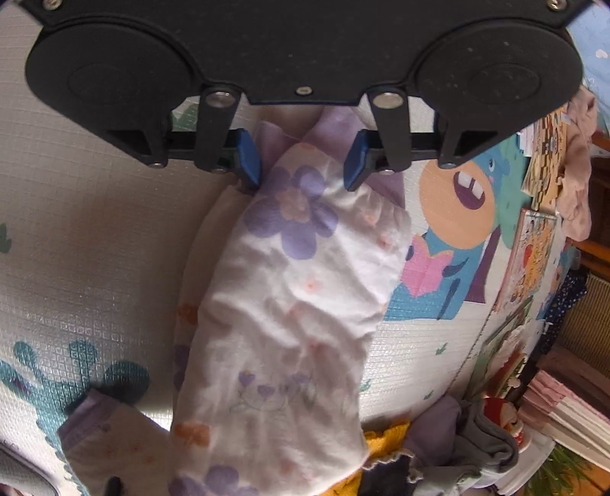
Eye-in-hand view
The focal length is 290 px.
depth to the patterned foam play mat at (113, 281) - 15.5 centimetres.
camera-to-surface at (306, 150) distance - 15.4 centimetres.
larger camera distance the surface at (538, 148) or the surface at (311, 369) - The surface at (538, 148).
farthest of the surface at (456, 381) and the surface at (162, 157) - The surface at (456, 381).
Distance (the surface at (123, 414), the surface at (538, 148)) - 61.1 centimetres.
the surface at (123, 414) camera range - 16.9 centimetres.
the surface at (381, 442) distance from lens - 33.6 centimetres.
